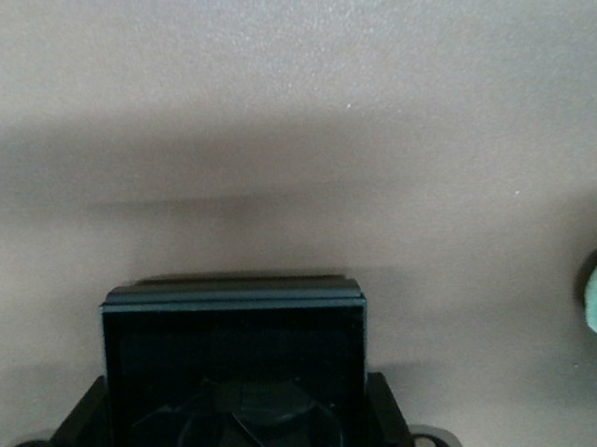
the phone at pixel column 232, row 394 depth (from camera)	13.9 cm
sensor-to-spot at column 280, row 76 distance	12.9 cm
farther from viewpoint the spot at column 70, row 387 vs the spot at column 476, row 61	The spot at column 70, row 387
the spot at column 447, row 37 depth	12.8 cm
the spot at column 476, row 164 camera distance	13.9 cm
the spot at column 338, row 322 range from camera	13.7 cm
